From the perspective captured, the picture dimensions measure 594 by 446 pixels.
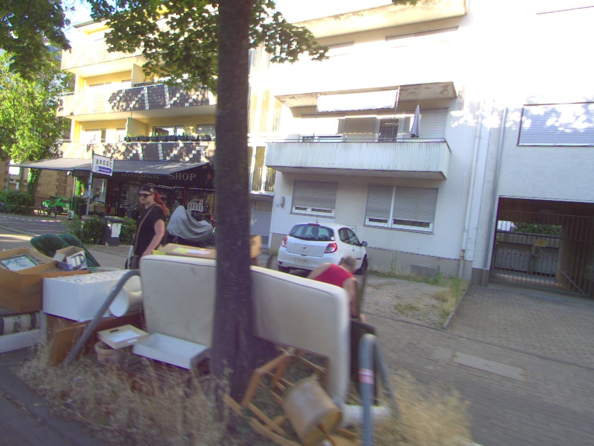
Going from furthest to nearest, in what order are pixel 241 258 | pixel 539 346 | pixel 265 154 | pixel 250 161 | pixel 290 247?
pixel 265 154 → pixel 290 247 → pixel 539 346 → pixel 250 161 → pixel 241 258

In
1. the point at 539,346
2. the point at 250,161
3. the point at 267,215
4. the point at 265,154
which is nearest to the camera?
the point at 250,161

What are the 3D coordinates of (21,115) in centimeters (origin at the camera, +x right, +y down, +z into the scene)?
(-1616, -604, 2092)

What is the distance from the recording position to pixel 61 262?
12.5 feet

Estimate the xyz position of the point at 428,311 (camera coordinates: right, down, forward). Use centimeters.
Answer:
(264, 171, 746)

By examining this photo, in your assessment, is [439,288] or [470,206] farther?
[470,206]

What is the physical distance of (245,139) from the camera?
2939mm

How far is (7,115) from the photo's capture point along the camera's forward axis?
2240 centimetres

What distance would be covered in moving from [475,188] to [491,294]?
3.44 meters

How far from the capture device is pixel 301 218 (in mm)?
15450

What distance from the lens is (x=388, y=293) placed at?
8827mm

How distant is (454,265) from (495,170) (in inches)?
128

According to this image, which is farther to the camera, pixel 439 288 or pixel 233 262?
pixel 439 288

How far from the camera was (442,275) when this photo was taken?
12.8m

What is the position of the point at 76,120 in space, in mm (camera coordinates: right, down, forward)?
(-13996, -6258, 22765)

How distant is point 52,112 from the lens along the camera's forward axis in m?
26.3

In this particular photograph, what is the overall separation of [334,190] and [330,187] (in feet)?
0.79

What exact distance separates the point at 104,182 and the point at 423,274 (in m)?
22.0

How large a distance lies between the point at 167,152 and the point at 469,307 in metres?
14.4

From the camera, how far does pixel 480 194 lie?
12.4 m

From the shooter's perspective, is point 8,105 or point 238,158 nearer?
point 238,158

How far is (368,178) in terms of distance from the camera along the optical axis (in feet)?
46.7

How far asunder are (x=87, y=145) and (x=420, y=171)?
18.2 meters
